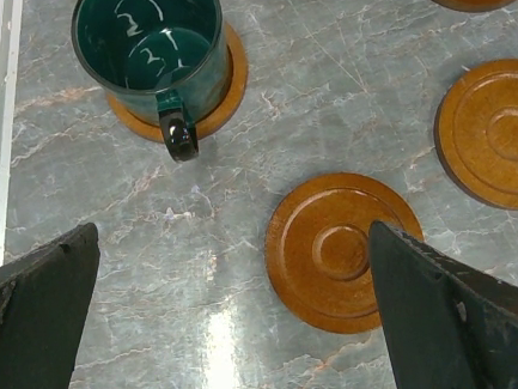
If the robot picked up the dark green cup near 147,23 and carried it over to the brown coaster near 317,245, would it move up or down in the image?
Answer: down
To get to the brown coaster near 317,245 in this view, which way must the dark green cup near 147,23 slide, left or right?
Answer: right
